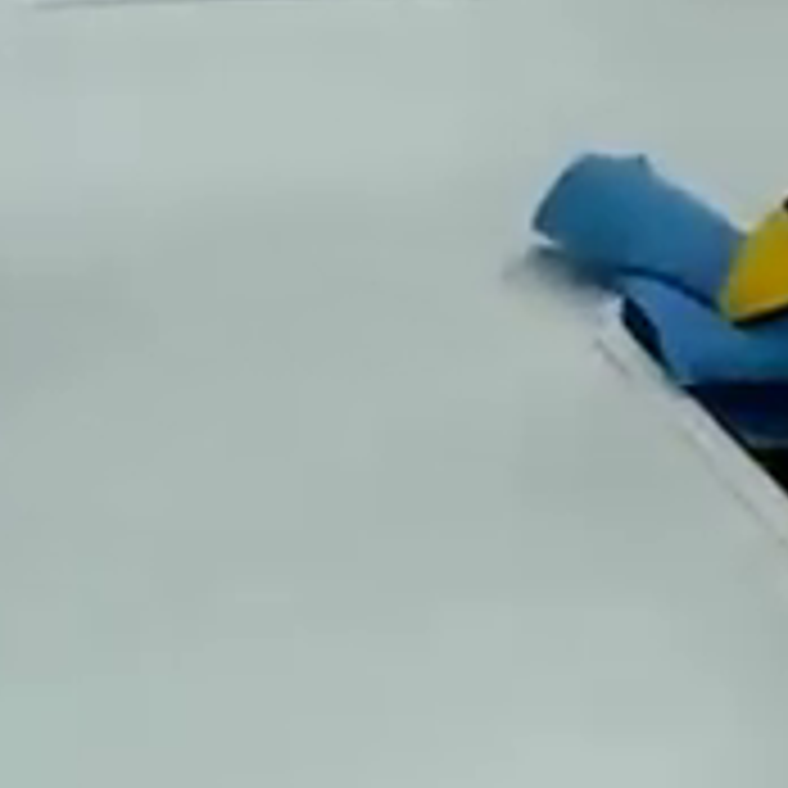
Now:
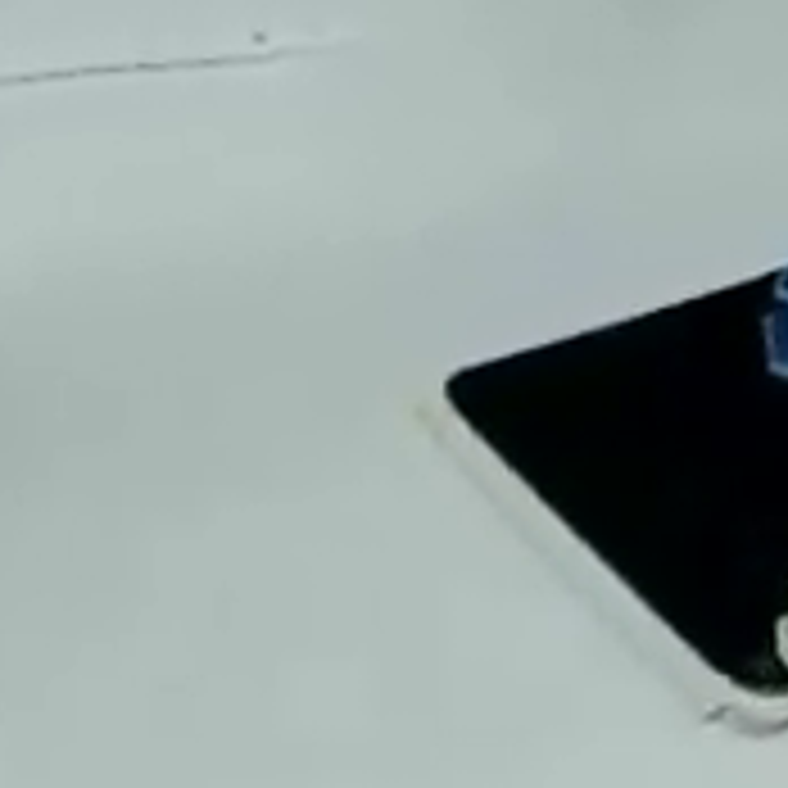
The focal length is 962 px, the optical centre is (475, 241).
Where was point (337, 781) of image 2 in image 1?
[505, 692]
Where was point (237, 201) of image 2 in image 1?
[377, 125]
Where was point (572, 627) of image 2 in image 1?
[726, 552]
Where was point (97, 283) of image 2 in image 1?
[240, 195]
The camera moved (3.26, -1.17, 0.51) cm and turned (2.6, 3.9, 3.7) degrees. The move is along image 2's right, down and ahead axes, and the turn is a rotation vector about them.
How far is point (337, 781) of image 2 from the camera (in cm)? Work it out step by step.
Same point in image 1: (505, 692)
Lens distortion: too large to triangulate
Estimated depth ≈ 20.0 cm
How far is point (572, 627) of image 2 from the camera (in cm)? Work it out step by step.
Same point in image 1: (726, 552)
Lens distortion: too large to triangulate
Estimated depth ≈ 25.2 cm
